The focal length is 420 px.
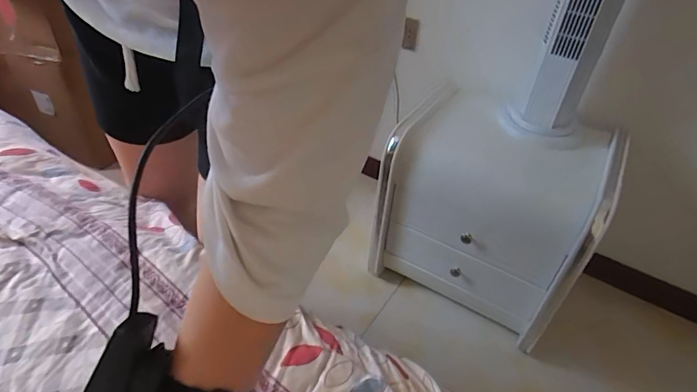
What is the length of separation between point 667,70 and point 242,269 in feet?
4.316

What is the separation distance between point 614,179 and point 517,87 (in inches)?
11.88

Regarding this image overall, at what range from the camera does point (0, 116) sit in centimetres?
82.2

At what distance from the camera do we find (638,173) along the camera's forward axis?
130.2cm

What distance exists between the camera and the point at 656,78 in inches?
45.64

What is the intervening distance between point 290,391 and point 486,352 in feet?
2.673

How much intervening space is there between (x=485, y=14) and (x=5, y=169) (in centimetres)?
104.4

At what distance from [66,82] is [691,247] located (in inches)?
75.65

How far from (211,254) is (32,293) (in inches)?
14.61

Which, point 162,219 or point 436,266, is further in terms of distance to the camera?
point 436,266

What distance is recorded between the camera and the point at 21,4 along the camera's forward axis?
3.784 feet

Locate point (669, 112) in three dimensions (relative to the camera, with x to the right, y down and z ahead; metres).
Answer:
(0.894, -0.231, 1.158)

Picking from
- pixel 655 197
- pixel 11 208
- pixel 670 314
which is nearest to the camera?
pixel 11 208

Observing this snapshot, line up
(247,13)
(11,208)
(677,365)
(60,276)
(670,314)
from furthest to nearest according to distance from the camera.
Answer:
1. (670,314)
2. (677,365)
3. (11,208)
4. (60,276)
5. (247,13)

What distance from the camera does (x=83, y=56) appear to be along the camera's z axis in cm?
51.5

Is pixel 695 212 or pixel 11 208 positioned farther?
pixel 695 212

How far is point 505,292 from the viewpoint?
3.133 feet

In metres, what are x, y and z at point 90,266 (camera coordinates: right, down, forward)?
(-0.319, 0.086, 0.513)

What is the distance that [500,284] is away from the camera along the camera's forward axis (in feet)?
3.129

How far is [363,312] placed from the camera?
3.832ft

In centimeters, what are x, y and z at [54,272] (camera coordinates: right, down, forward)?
(-36.2, 9.4, 51.2)

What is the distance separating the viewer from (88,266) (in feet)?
1.682
